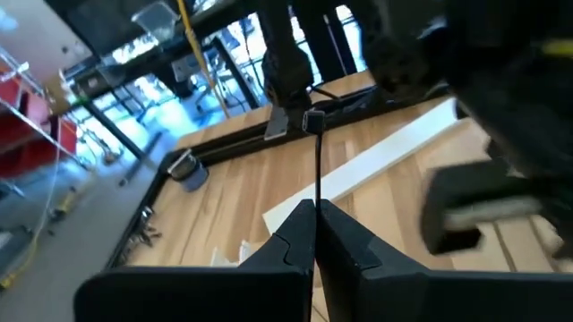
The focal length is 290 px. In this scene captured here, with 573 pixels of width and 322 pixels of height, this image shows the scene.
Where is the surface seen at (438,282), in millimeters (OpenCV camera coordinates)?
(18, 14, 34)

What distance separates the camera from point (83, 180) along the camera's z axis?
344.8cm

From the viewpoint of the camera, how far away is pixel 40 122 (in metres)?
3.084

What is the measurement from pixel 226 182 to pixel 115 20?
3142 mm

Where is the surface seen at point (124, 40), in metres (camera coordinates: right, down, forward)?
(-1.710, -1.282, 2.985)

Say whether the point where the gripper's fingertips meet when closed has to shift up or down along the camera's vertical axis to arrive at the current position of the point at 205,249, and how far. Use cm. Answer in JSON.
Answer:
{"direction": "down", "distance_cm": 12.5}

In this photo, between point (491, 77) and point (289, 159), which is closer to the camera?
point (491, 77)

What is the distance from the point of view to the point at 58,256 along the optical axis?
2440mm

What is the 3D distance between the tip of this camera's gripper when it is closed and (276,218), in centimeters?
35.7

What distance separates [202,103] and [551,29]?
3699 mm

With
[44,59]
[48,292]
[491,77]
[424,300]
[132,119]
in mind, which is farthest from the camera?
[132,119]

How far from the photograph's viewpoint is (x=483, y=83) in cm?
17.5

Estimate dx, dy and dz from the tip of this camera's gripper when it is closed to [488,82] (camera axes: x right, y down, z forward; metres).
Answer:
(0.109, -0.068, 0.063)

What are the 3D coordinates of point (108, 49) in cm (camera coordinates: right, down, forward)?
(-191.4, -121.2, 304.1)

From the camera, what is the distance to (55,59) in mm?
2883

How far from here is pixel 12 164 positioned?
327.4 cm

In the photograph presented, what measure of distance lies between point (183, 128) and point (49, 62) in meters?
1.409

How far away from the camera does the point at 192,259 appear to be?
1.593 feet

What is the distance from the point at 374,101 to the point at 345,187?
194mm

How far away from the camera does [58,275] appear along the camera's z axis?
7.246 ft

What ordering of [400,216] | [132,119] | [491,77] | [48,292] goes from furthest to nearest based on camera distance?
[132,119]
[48,292]
[400,216]
[491,77]

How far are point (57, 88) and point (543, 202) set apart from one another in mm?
2815

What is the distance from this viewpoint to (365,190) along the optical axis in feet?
1.415

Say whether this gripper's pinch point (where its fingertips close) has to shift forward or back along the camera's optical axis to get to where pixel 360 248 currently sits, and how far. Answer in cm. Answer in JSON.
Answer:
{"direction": "back", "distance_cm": 4.2}

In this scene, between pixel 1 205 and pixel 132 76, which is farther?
pixel 1 205

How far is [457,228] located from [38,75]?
3848 millimetres

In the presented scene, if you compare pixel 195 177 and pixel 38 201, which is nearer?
pixel 195 177
